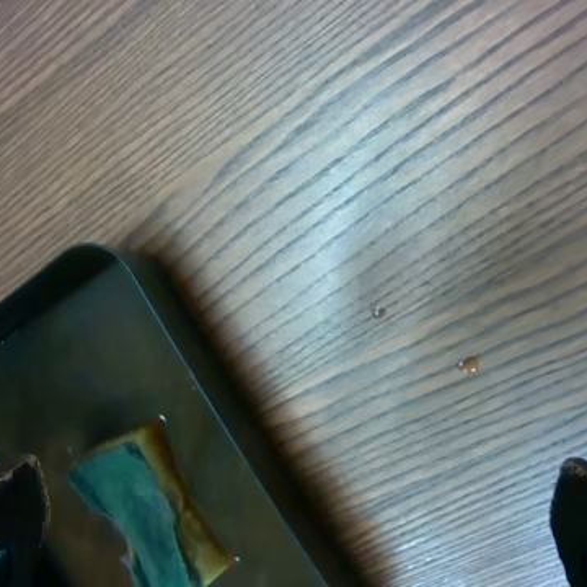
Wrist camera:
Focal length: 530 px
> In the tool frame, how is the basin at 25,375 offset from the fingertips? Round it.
You'd move 16 cm to the left, 10 cm down and 19 cm forward.
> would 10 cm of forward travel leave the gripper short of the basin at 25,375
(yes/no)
Yes
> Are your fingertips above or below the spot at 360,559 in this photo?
In the photo, the fingertips are above the spot at 360,559.
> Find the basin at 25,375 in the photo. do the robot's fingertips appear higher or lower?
The robot's fingertips are lower in the photo.
